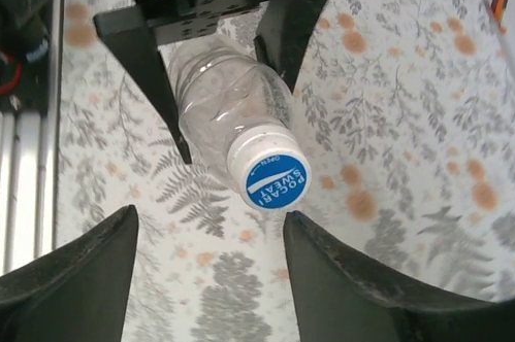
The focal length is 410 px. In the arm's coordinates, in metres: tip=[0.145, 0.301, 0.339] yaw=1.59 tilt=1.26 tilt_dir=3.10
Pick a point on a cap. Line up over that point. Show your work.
Cap: pixel (268, 167)
Spot straight below the gripper: (157, 291)
Gap right in the image ≈ 0.020 m
Gap up in the image ≈ 0.019 m
Image right, in the arm's axes = (cos(yaw), sin(yaw)) = (cos(1.59), sin(1.59)) = (-0.019, 1.000)
Image up, in the arm's axes = (-sin(yaw), cos(yaw)) = (-1.000, -0.019)
Move = gap right * image right + gap up * image up = 0.020 * (-0.019, 1.000) + 0.019 * (-1.000, -0.019) = (-0.019, 0.020) m
New position = tip + move = (0.145, 0.301) + (-0.019, 0.020) = (0.126, 0.321) m
Length of the move = sqrt((-0.019)^2 + 0.020^2) = 0.028 m
Lined up to begin with (within 0.02 m)? 0.028 >= 0.02, so no
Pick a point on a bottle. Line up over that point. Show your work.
Bottle: pixel (234, 100)
Spot straight below the gripper: (157, 291)
Gap right in the image ≈ 0.013 m
Gap up in the image ≈ 0.059 m
Image right, in the arm's axes = (cos(yaw), sin(yaw)) = (cos(1.59), sin(1.59)) = (-0.019, 1.000)
Image up, in the arm's axes = (-sin(yaw), cos(yaw)) = (-1.000, -0.019)
Move = gap right * image right + gap up * image up = 0.013 * (-0.019, 1.000) + 0.059 * (-1.000, -0.019) = (-0.059, 0.012) m
New position = tip + move = (0.145, 0.301) + (-0.059, 0.012) = (0.086, 0.313) m
Length of the move = sqrt((-0.059)^2 + 0.012^2) = 0.060 m
Lined up to begin with (within 0.02 m)? 0.060 >= 0.02, so no
